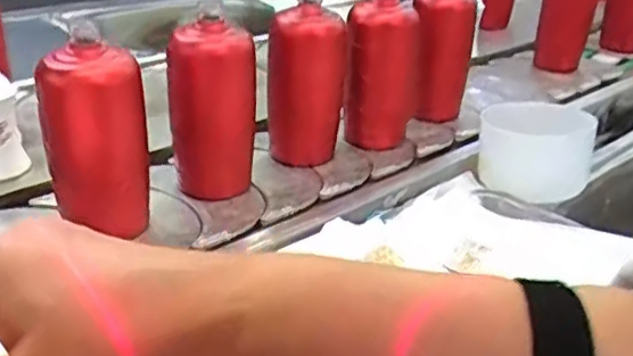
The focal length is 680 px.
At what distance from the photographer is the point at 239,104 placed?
0.686 meters

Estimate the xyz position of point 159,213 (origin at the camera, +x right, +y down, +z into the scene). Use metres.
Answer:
(-0.154, 0.035, 0.677)

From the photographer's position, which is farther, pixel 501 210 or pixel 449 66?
pixel 449 66

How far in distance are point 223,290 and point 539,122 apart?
0.590 meters

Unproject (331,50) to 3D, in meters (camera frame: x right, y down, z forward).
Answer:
(0.017, -0.139, 0.745)

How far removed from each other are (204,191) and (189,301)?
498 mm

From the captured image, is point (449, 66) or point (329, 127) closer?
point (329, 127)

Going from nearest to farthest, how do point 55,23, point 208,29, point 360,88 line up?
1. point 208,29
2. point 360,88
3. point 55,23

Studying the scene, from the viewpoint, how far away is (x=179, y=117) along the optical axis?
685mm

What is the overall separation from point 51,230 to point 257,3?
4.682 ft

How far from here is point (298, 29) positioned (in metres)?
0.727

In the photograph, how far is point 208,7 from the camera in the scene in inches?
25.79

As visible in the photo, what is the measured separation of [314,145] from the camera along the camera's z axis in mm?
784

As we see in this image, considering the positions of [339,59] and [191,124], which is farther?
[339,59]

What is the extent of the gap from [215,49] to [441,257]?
11.46 inches

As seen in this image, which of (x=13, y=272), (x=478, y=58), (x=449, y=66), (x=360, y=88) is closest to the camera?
(x=13, y=272)

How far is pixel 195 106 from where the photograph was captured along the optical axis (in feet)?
2.228

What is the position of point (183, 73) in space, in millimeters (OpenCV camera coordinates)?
(-128, -101, 664)

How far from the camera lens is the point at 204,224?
661 mm

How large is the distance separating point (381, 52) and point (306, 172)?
0.172 meters

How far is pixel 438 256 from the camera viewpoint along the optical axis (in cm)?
64.0

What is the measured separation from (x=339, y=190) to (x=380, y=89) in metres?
0.173

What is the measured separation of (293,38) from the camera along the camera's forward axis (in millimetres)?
735
